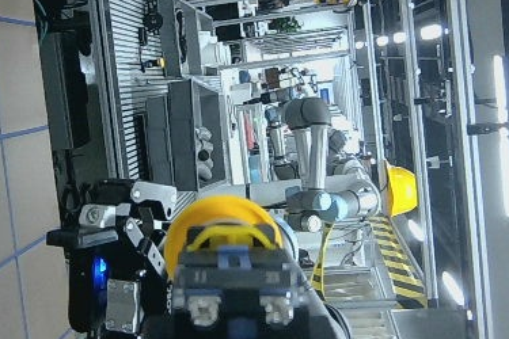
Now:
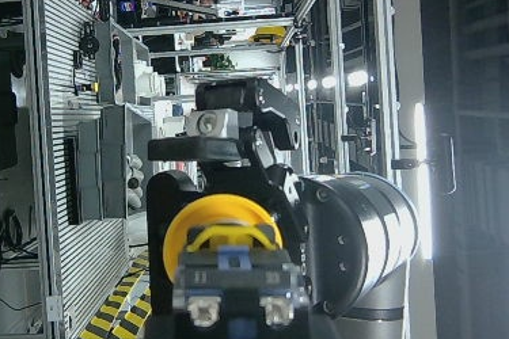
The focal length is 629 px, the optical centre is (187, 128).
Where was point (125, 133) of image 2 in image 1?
[193, 107]
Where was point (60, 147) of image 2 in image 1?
[130, 124]
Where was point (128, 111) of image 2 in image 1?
[194, 85]
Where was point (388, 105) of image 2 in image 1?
[462, 65]
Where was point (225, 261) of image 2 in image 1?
moved
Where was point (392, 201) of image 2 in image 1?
moved
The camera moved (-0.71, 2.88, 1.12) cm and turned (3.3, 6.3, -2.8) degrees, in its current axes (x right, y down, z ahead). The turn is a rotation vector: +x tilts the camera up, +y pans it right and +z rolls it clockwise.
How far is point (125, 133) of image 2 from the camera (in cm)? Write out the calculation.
In image 1: (193, 107)
Lens distortion: small
With the camera's turn undone = (193, 107) rotated by (-3.3, -6.3, 2.8) degrees = (124, 142)
Parallax in y = 142 - 133 = 9 px, too small to triangulate
Depth ≈ 227.4 cm
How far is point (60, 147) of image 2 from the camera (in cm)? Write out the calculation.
In image 1: (130, 124)
Lens distortion: small
With the camera's turn undone = (130, 124) rotated by (-3.3, -6.3, 2.8) degrees = (59, 156)
Parallax in y = 156 - 147 = 9 px, too small to triangulate
Depth ≈ 212.0 cm
